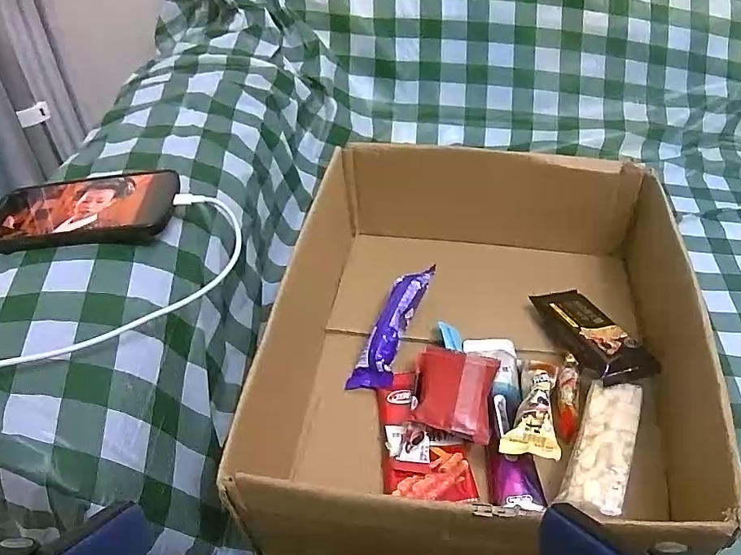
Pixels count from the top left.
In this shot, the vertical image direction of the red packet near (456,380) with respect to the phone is down.
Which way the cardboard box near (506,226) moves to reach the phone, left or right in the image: left.
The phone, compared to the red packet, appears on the left side in the image.
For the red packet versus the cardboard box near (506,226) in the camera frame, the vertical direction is down.
